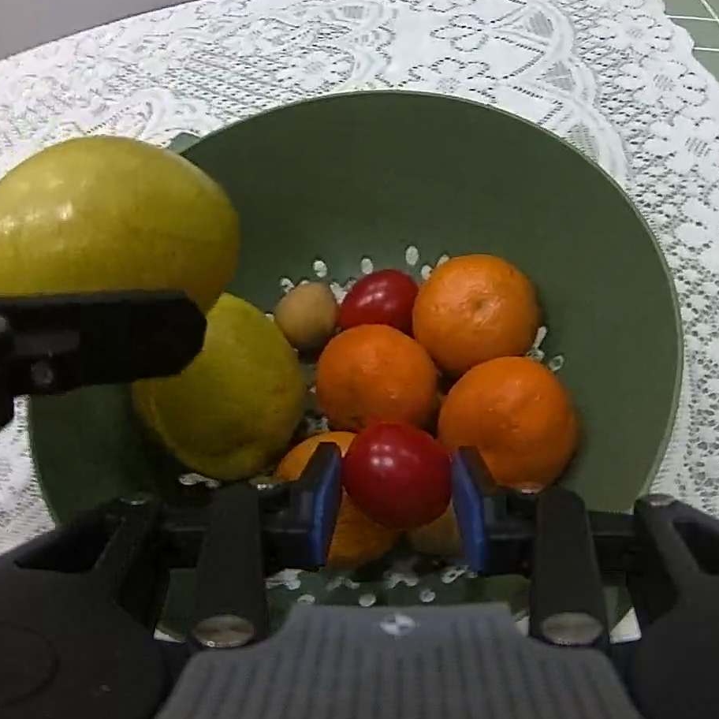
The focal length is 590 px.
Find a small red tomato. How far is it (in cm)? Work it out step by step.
Location: (397, 478)
Opposite edges: (396, 423), (396, 528)
Size in the image = 528 - 423 = 105 px
Real size ~ 2.5 cm
Depth = focal length * real size / size in the image = 590 * 2.5 / 105 = 14.0 cm
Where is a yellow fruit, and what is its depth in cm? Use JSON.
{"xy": [91, 214], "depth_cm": 10.6}
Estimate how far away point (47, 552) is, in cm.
6.9
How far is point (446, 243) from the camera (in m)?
0.248
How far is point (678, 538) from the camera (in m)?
0.075
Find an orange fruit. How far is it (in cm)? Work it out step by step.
Location: (476, 311)
Opposite edges: (413, 331), (534, 290)
Size in the image = sqrt((534 - 413)**2 + (331 - 290)**2) = 128 px
Real size ~ 4.6 cm
Depth = focal length * real size / size in the image = 590 * 4.6 / 128 = 21.2 cm
